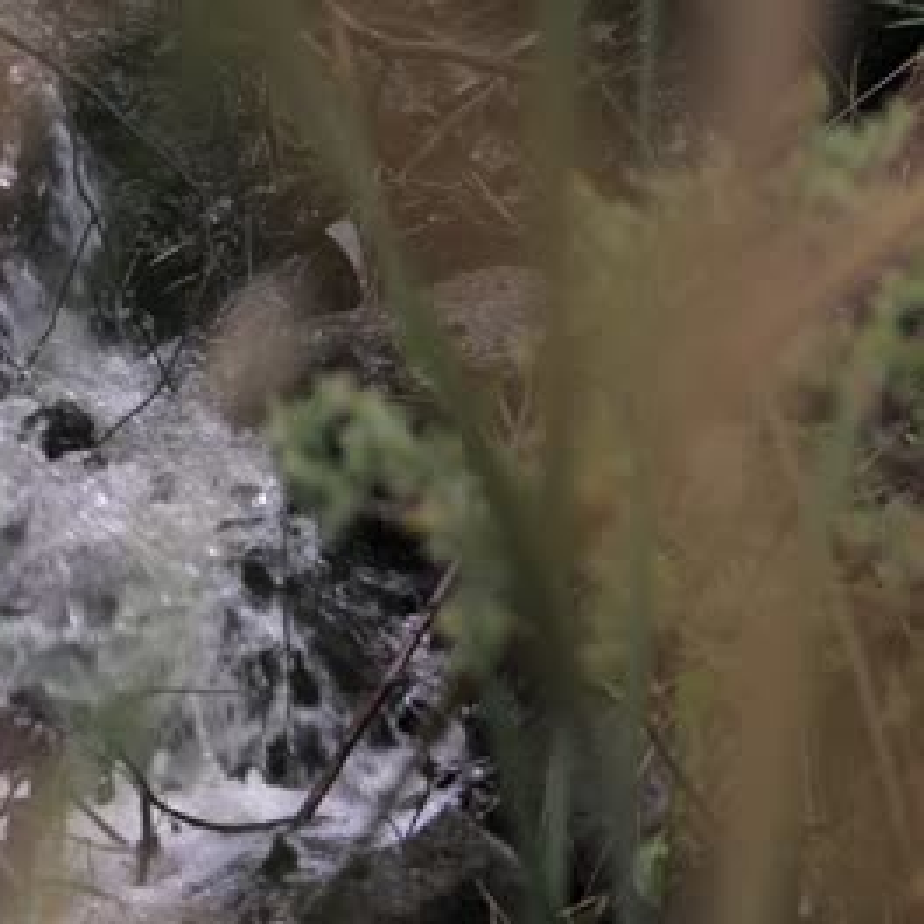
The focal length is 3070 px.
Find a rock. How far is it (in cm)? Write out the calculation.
Pixel: (362, 337)
Endpoints: (208, 365), (540, 309)
Apparent size = sqrt((540 - 208)^2 + (365 - 309)^2) = 337 px
Real size: about 44.7 cm
Distance = focal length * real size / apparent size = 3070 * 44.7 / 337 = 407.2 cm
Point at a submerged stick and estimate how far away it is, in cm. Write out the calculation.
Pixel: (376, 698)
Endpoints: (299, 824), (456, 565)
Apparent size = sqrt((456 - 299)^2 + (824 - 565)^2) = 303 px
Real size: about 28.1 cm
Distance = focal length * real size / apparent size = 3070 * 28.1 / 303 = 284.7 cm
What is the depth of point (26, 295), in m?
4.313
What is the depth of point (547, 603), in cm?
171.9
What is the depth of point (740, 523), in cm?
205.1
